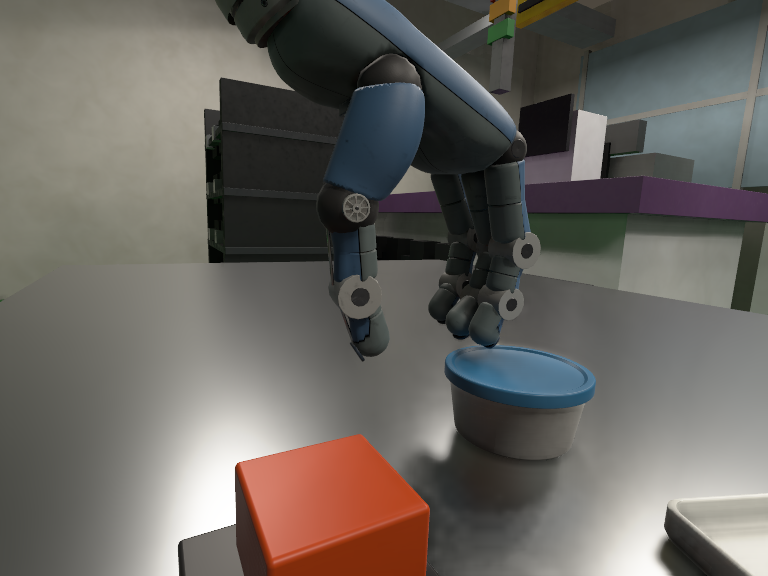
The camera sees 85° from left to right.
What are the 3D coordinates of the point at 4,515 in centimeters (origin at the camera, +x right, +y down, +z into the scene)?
(-18.9, 11.3, 20.8)

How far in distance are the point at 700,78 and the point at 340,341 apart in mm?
6587

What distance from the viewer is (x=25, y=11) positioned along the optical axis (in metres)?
4.132

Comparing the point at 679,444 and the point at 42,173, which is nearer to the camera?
the point at 679,444

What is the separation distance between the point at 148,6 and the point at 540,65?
6041 mm

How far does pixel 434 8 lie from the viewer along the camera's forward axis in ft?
20.531

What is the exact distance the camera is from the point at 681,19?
17.604 feet

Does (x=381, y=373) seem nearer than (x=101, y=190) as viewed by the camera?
Yes

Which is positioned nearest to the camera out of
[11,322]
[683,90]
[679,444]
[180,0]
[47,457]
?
[47,457]

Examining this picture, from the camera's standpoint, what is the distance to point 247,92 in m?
2.799

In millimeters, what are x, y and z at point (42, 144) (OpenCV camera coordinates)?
(-3563, -1497, 4353)

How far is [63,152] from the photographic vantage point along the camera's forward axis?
4.445 m

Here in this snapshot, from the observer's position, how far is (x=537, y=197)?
246.4 centimetres

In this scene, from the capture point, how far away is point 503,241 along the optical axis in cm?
30.3

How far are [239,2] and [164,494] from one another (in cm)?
27.7

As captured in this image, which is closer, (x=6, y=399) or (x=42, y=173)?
(x=6, y=399)

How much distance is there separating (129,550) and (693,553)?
257 millimetres

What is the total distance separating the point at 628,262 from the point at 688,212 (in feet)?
1.275

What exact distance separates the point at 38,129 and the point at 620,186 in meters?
5.376

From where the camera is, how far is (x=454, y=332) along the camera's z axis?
339 mm

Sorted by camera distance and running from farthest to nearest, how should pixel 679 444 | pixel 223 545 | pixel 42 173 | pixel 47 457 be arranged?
pixel 42 173
pixel 679 444
pixel 47 457
pixel 223 545

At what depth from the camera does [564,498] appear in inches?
9.33

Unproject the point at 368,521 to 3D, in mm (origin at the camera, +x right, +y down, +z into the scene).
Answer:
(-5, 70, 125)
